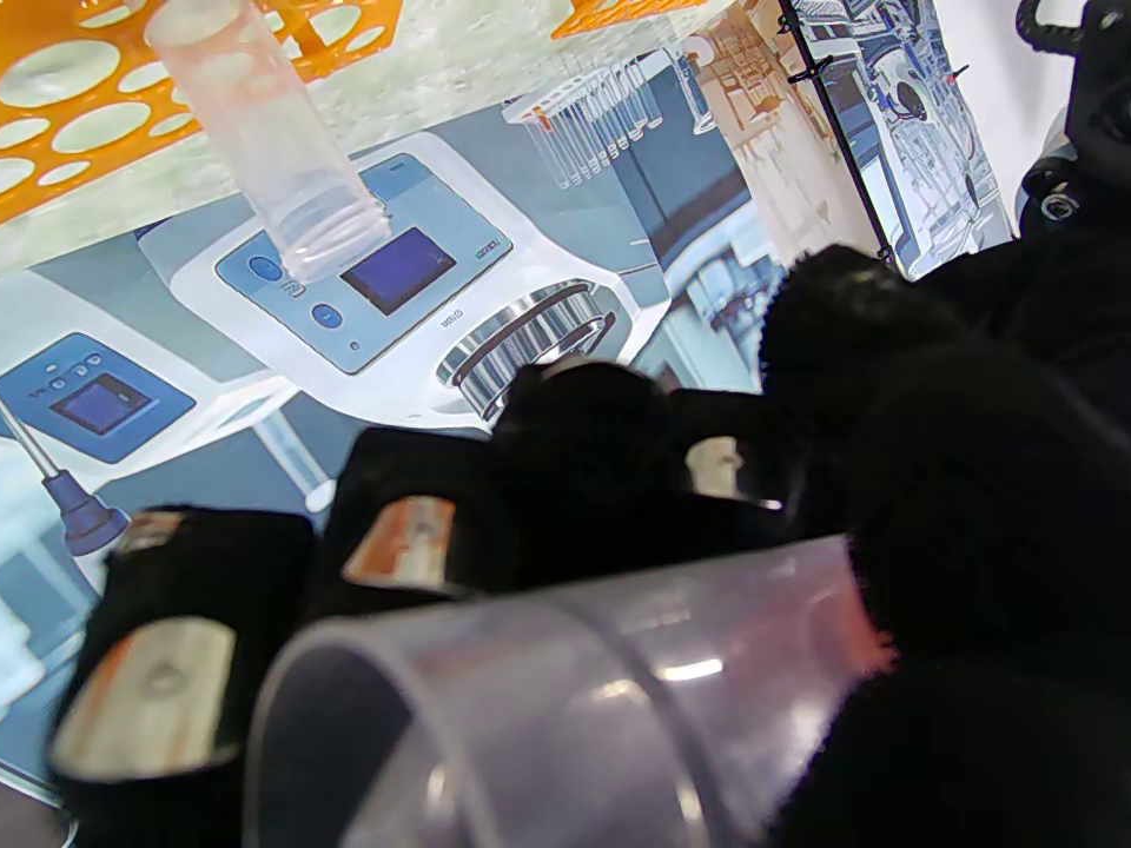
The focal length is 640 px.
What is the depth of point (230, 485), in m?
0.561
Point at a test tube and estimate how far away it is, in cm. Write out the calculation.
Pixel: (211, 39)
Edge pixels: (220, 155), (310, 100)
Span in pixels = √((310 - 220)² + (155 - 100)²) = 105 px
Physical span ≈ 2.8 cm
Distance = focal length · physical span / span in pixels = 640 · 2.8 / 105 = 17.1 cm
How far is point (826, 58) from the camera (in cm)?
144.5
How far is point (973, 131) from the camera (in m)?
2.371
